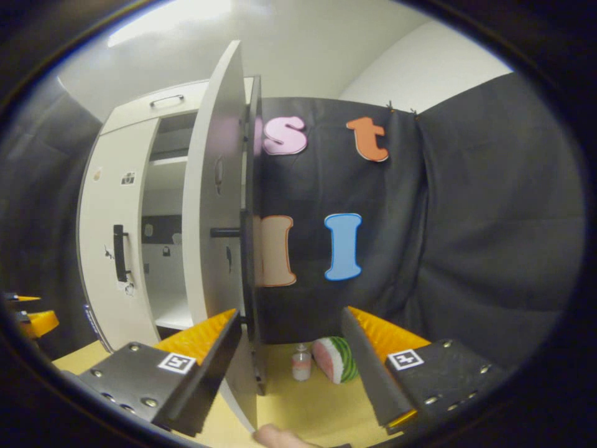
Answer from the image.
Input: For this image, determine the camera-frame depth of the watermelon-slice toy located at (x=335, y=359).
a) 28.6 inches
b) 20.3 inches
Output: b
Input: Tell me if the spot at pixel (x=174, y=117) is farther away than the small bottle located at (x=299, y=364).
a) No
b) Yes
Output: a
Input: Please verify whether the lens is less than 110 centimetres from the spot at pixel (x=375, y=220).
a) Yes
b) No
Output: a
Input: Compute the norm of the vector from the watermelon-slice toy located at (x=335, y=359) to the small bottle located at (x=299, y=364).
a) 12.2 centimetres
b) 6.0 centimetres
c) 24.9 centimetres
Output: a
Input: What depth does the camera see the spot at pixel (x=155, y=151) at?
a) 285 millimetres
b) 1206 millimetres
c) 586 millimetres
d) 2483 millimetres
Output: c
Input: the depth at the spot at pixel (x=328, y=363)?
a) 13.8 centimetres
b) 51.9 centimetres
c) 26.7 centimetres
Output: b
